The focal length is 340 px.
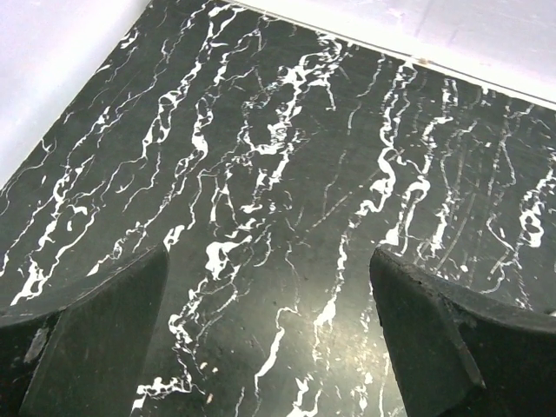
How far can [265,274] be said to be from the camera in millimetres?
350

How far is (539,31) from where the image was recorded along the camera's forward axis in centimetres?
39.4

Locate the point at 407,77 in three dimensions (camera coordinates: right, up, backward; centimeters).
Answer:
(18.0, 17.7, -45.1)

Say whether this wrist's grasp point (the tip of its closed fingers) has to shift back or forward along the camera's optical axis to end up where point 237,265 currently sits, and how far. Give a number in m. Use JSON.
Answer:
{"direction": "forward", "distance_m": 0.204}

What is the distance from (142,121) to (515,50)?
1.556 ft

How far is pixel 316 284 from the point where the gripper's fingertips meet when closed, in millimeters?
211

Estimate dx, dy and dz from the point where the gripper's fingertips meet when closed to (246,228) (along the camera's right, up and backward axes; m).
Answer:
(-0.025, 0.000, -0.219)

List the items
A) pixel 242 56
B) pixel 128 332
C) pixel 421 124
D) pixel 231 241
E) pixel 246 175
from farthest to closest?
pixel 242 56 → pixel 421 124 → pixel 246 175 → pixel 231 241 → pixel 128 332

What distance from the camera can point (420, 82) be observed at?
44.8cm

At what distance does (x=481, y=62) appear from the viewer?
447 millimetres

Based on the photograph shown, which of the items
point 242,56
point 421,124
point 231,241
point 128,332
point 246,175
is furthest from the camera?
point 242,56

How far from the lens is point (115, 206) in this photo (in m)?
0.38

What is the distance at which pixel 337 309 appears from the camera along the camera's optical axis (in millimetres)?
338

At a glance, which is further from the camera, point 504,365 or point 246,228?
point 246,228

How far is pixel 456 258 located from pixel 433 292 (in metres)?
0.31

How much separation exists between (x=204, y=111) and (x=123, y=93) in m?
0.11

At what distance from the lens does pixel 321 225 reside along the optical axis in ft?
1.22

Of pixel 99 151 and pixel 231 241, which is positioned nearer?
pixel 231 241

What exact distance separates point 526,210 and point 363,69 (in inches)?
10.28

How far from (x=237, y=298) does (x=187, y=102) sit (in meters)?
0.25

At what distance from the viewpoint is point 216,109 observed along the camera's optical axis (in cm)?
42.6

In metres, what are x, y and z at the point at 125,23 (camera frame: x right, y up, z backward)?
(-0.206, 0.264, -0.475)

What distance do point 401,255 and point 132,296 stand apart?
1.015 feet

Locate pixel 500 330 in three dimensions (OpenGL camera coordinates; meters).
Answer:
(0.043, -0.023, -0.064)

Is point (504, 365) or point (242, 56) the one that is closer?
point (504, 365)

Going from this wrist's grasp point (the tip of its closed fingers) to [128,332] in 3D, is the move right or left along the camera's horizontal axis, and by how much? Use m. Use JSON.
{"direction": "left", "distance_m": 0.045}

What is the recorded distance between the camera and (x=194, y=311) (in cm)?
33.5
